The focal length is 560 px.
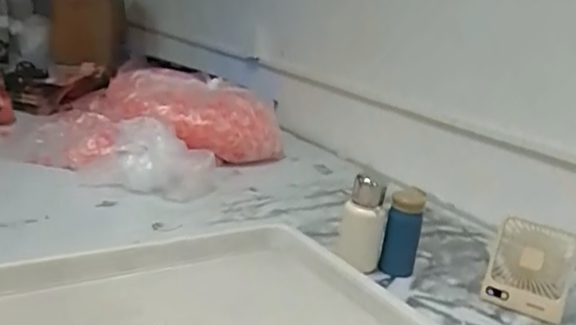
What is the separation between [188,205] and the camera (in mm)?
1227

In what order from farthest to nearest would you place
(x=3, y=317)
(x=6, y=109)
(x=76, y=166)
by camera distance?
1. (x=6, y=109)
2. (x=76, y=166)
3. (x=3, y=317)

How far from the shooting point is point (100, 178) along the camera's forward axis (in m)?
1.260

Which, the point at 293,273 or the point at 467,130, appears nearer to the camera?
the point at 293,273

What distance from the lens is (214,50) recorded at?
219.9cm

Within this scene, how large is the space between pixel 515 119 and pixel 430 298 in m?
0.943

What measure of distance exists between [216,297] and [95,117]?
0.638 meters

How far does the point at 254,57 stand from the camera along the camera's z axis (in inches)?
103.86

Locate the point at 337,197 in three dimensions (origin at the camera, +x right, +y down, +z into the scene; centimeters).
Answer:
(13.0, 9.1, 147.0)

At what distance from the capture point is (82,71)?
2.009 metres

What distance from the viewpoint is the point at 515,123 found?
1747 millimetres

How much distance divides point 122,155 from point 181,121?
0.769 feet

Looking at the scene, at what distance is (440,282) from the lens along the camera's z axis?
3.508 ft

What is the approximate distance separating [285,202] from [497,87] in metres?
0.764

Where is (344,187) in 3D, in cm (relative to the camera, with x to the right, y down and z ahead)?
(15.1, 6.7, 149.3)

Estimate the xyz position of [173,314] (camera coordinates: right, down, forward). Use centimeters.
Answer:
(-18.2, 24.1, 88.4)

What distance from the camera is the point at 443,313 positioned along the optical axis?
3.136 feet

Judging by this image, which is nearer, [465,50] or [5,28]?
[465,50]

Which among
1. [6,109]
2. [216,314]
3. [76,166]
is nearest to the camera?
[216,314]

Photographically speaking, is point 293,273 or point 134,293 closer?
point 134,293

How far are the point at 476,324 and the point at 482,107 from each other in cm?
92.8

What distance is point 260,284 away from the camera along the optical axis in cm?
97.1

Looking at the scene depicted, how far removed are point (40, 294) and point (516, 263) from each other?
2.710ft
